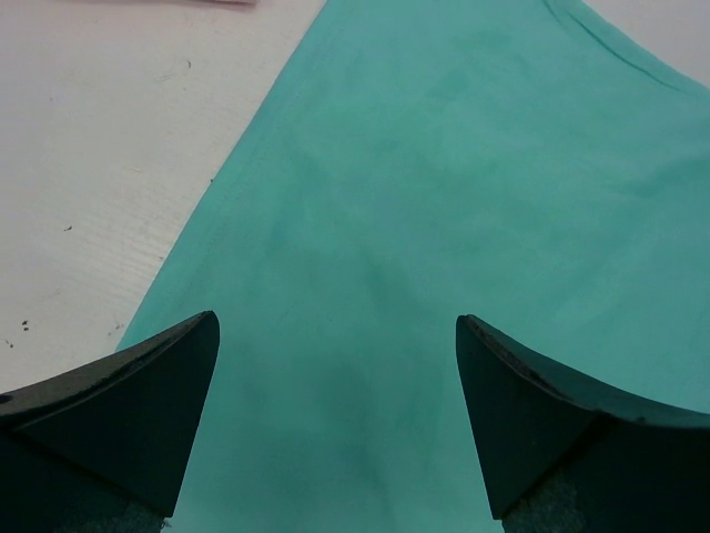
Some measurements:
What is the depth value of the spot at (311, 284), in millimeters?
238 mm or so.

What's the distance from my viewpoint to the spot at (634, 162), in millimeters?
Looks like 293 mm.

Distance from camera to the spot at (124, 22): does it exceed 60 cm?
No

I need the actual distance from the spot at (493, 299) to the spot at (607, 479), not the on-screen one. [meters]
About 0.201 m.

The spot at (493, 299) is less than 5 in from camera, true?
No

